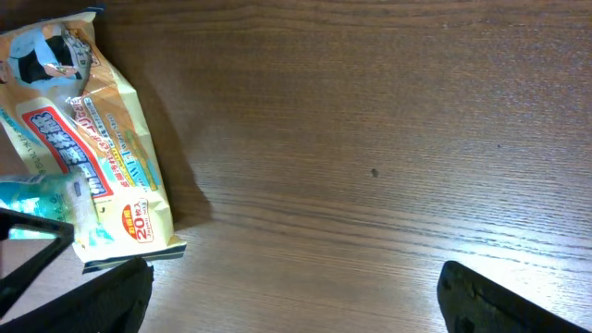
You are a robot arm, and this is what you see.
Query: Lateral avoidance of the green packet at column 43, row 195: which direction should the gripper move?
Result: right
Query: For moving the yellow packet at column 72, row 120 to the green packet at column 43, row 195, state the direction in the image: up or down.
Result: down
Query: which way should the gripper go, right or left, to give the yellow packet at column 72, row 120 more room?
Result: right
Query: Would the fingertips undershoot the level of the yellow packet at column 72, row 120 were the gripper moved 9 centimetres forward along its axis? Answer yes or no.
Result: yes
